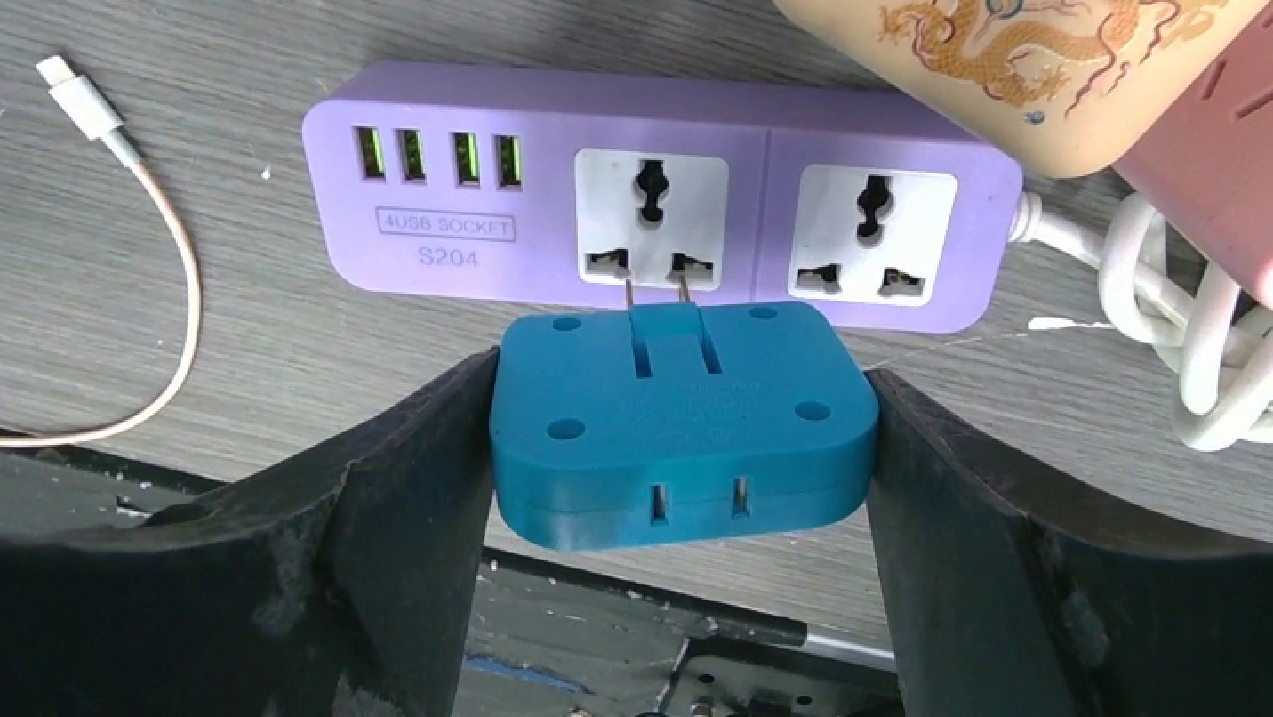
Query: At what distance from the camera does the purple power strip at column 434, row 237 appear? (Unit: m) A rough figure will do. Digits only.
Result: 0.18
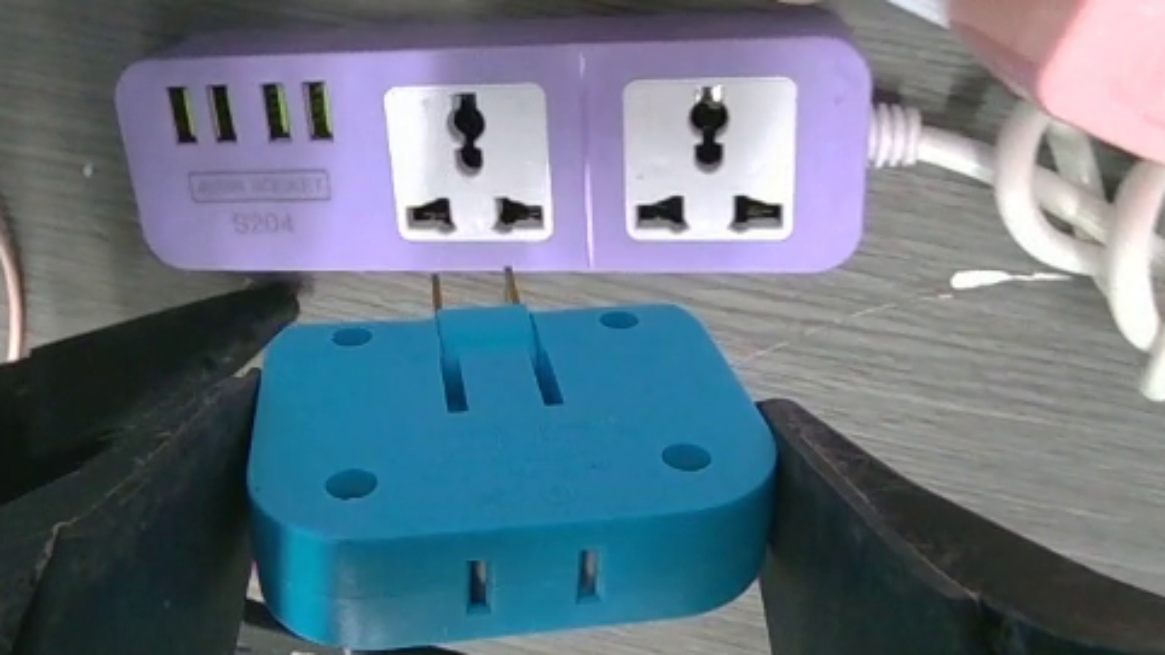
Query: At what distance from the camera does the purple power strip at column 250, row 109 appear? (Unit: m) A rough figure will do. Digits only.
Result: 0.22
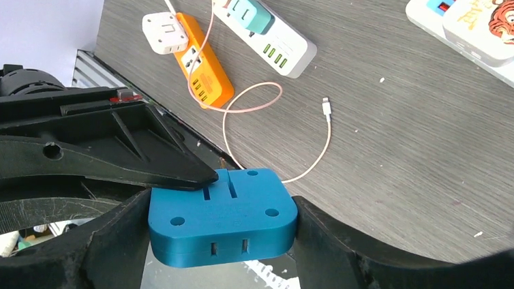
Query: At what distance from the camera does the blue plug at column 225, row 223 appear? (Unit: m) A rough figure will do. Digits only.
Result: 0.12
